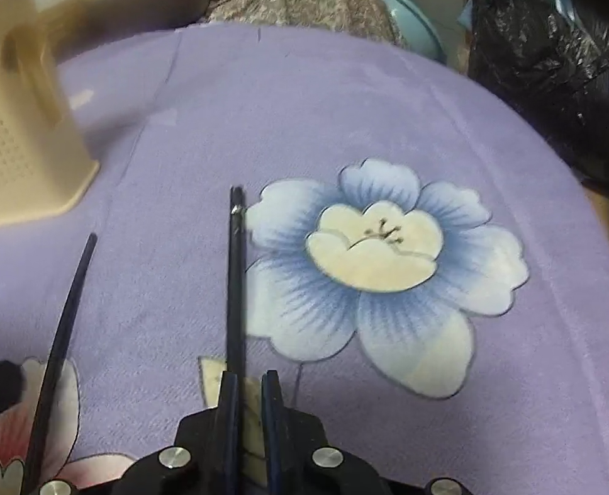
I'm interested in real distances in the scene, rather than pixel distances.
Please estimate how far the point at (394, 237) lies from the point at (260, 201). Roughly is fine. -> It's about 7 cm.
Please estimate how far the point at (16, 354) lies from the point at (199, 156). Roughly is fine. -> It's about 17 cm.
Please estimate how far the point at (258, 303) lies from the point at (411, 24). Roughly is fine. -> It's about 96 cm.
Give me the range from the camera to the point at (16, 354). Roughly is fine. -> Estimated at 15 cm.
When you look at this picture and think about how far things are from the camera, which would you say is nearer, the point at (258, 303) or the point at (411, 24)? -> The point at (258, 303) is in front.
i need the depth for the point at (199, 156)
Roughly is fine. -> I'd say 25 cm.
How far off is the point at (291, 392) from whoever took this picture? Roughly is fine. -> The point at (291, 392) sits about 13 cm away.
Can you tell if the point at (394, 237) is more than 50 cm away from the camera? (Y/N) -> N.
